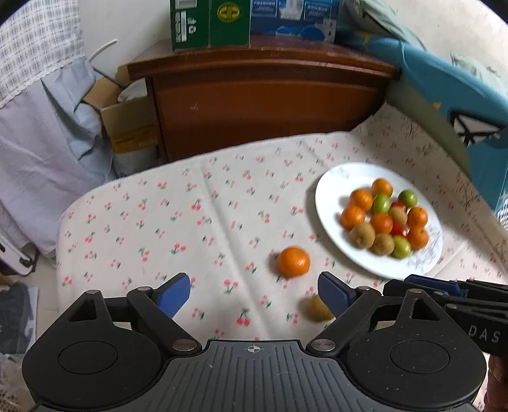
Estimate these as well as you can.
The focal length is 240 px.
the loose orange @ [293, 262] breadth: 4 cm
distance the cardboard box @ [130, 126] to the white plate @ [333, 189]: 45 cm
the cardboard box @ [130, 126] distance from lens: 46 cm
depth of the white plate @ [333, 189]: 32 cm
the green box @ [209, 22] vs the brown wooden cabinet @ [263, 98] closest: the green box
